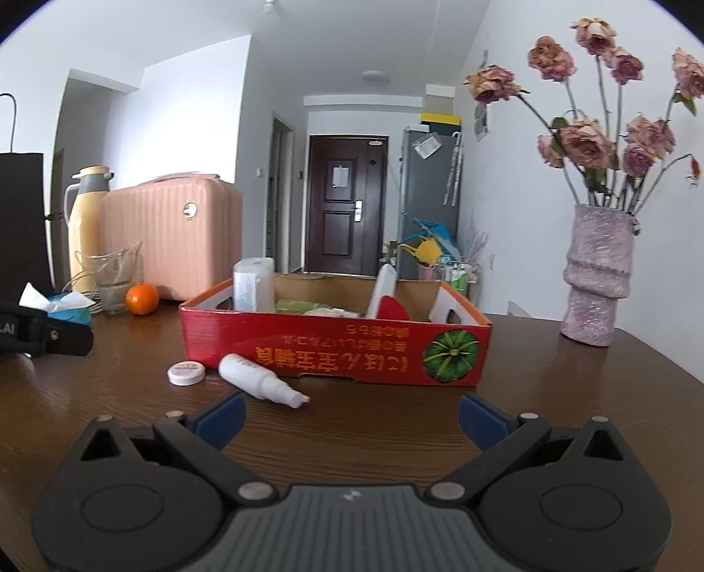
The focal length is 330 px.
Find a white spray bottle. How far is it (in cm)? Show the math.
Position in the image: (260, 379)
Edge pixels: (256, 398), (270, 370)
Span in pixels = sqrt((270 - 256)^2 + (398 - 370)^2) = 31 px
Actual span ≈ 2.8 cm
Depth = focal length * actual span / span in pixels = 330 * 2.8 / 31 = 29.8 cm
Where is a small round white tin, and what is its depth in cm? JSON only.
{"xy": [186, 373], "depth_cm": 30.6}
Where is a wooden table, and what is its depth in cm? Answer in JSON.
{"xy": [572, 396], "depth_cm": 30.9}
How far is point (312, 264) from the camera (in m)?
4.99
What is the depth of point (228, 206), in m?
0.56
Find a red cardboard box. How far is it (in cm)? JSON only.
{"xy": [335, 348], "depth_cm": 32.3}
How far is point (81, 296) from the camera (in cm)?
38.4
